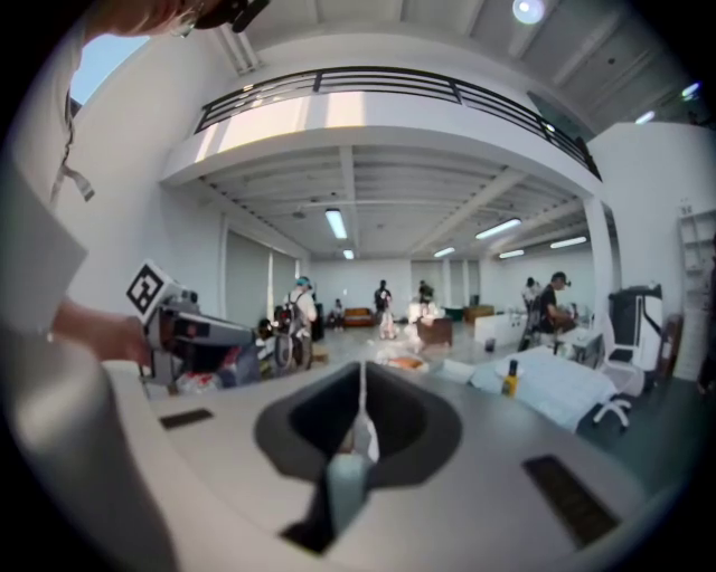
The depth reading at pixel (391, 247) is 18.0 ft.
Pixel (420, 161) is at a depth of 5.4 ft.
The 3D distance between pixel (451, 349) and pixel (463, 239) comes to 10.7 ft.
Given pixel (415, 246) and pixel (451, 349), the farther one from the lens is pixel (415, 246).
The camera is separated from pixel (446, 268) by 18.3 ft.
